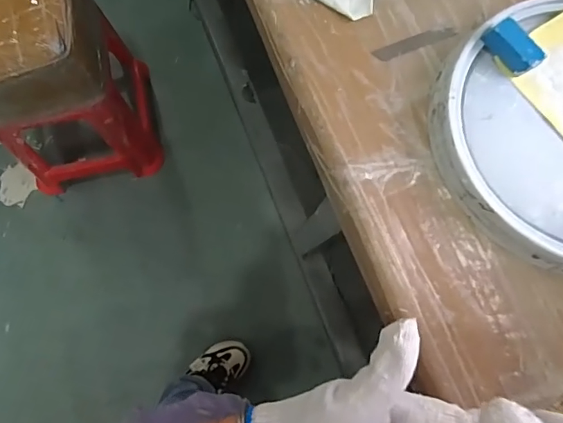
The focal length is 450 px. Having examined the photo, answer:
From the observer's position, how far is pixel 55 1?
705 millimetres

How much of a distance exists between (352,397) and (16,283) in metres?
1.339

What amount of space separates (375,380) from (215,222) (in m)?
1.071

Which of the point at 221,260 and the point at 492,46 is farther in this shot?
the point at 221,260

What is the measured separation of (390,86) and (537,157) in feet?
0.535

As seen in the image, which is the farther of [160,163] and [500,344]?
[160,163]

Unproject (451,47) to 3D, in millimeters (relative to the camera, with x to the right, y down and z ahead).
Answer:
(194, -192, 543)

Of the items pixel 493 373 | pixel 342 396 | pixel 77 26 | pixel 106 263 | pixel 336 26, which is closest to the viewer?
pixel 342 396

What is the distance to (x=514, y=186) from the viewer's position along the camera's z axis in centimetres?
49.6

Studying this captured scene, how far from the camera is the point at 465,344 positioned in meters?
0.485

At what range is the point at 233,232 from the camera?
1.325m

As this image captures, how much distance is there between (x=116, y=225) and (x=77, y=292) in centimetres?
22.4

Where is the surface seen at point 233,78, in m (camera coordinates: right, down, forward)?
(-0.124, -0.339, 1.116)

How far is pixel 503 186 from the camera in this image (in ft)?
1.625

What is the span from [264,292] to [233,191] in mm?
303

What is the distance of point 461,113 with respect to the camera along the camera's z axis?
503mm

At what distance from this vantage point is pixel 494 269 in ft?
1.633

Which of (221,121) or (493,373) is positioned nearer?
(493,373)

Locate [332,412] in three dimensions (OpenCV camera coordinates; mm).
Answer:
(27, 116, 282)

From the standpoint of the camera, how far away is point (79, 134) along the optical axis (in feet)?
4.639

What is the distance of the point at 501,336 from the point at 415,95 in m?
0.263

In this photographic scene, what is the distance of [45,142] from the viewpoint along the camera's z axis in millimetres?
1366

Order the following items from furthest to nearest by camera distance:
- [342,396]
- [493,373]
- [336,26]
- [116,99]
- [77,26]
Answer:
1. [116,99]
2. [77,26]
3. [336,26]
4. [493,373]
5. [342,396]
